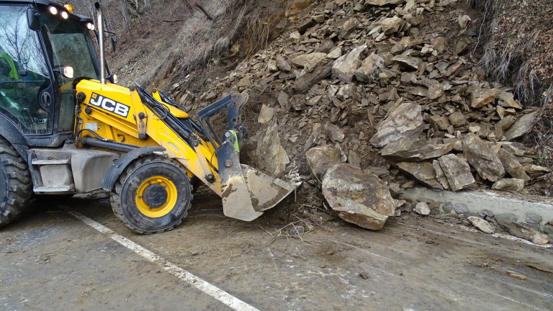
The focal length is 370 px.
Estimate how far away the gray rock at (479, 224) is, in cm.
450.8
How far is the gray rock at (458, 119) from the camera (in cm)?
558.2
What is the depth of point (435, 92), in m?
5.875
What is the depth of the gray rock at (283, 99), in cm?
712.1
